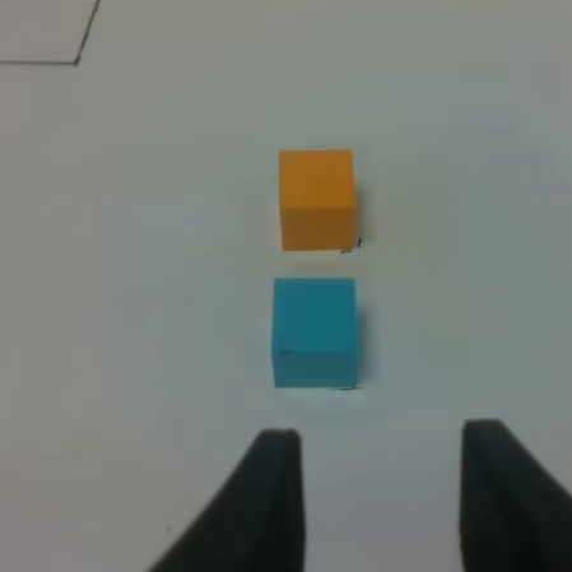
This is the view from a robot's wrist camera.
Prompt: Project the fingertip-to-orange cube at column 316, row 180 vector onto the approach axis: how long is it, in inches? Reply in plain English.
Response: Approx. 12.0 inches.

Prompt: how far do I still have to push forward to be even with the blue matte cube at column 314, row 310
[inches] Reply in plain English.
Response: It's 9.3 inches.

